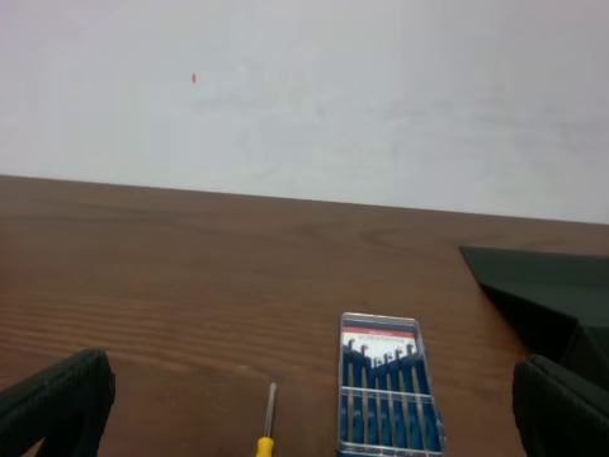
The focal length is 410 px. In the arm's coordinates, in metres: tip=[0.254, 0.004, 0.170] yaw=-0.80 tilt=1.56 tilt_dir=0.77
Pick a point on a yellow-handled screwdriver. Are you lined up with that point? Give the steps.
Yellow-handled screwdriver: pixel (265, 438)
Spot straight below the gripper: below the picture
Offset right in the picture ≈ -0.021 m
Offset up in the picture ≈ 0.104 m
Picture right, in the arm's axes = (cos(yaw), sin(yaw)) = (cos(-0.80), sin(-0.80)) = (0.697, -0.717)
Picture up, in the arm's axes = (-sin(yaw), cos(yaw)) = (0.717, 0.697)
Move = offset right × picture right + offset up × picture up = -0.021 × (0.697, -0.717) + 0.104 × (0.717, 0.697) = (0.060, 0.088) m
Target = tip + move = (0.254, 0.004) + (0.060, 0.088) = (0.314, 0.092) m
Distance to move = √(0.060² + 0.088²) = 0.107 m
Lined up (within 0.02 m)? 0.107 ≥ 0.02, so no
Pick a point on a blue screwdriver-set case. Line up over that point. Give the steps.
Blue screwdriver-set case: pixel (390, 418)
Spot straight below the gripper: below the picture
Offset right in the picture ≈ 0.063 m
Offset up in the picture ≈ 0.123 m
Picture right, in the arm's axes = (cos(yaw), sin(yaw)) = (cos(-0.80), sin(-0.80)) = (0.697, -0.717)
Picture up, in the arm's axes = (-sin(yaw), cos(yaw)) = (0.717, 0.697)
Move = offset right × picture right + offset up × picture up = 0.063 × (0.697, -0.717) + 0.123 × (0.717, 0.697) = (0.132, 0.041) m
Target = tip + move = (0.254, 0.004) + (0.132, 0.041) = (0.386, 0.045) m
Distance to move = √(0.132² + 0.041²) = 0.138 m
Lined up already (within 0.02 m)? 0.138 ≥ 0.02, so no
